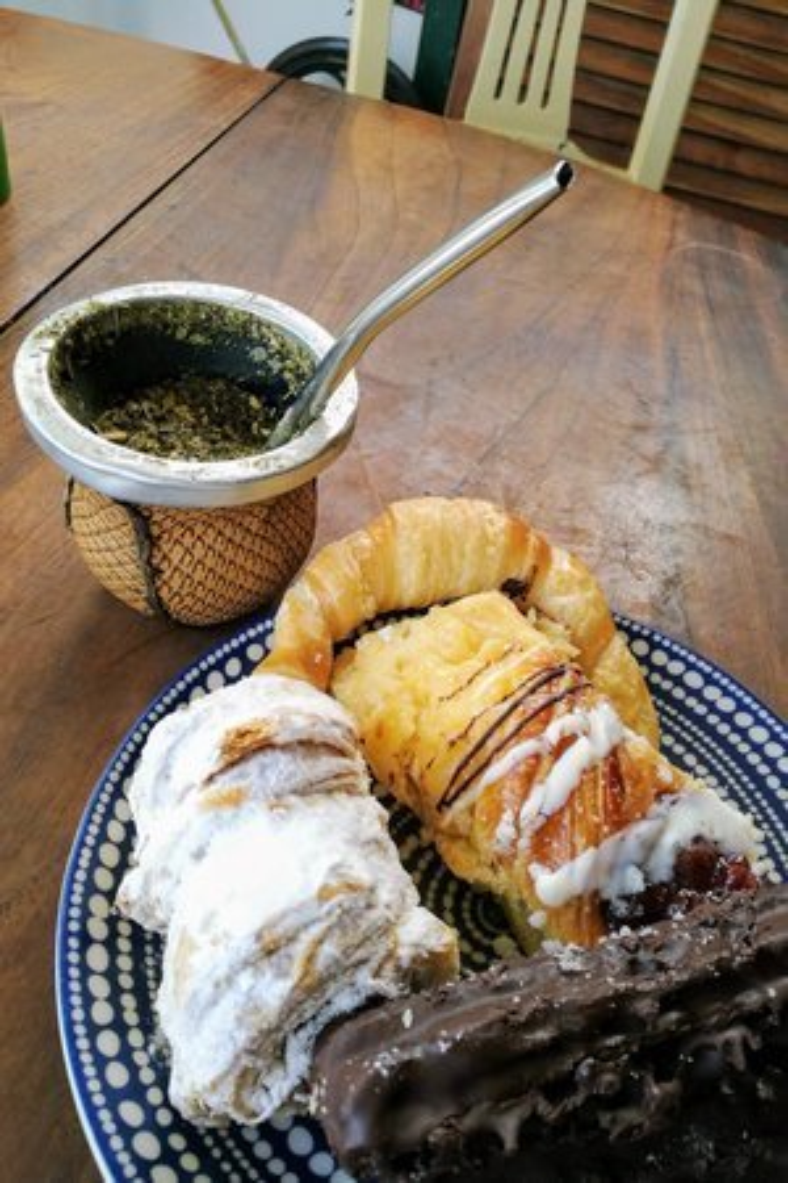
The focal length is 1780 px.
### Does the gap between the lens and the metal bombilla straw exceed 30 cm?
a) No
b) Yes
b

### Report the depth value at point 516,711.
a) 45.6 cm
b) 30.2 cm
a

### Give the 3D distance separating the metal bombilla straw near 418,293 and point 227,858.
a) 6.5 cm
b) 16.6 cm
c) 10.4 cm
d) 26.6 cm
b

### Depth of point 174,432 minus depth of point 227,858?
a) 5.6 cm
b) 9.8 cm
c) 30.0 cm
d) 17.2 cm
b

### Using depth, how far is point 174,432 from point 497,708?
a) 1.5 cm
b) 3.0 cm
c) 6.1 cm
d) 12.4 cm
d

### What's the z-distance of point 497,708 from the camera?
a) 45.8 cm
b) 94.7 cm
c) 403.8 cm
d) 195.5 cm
a

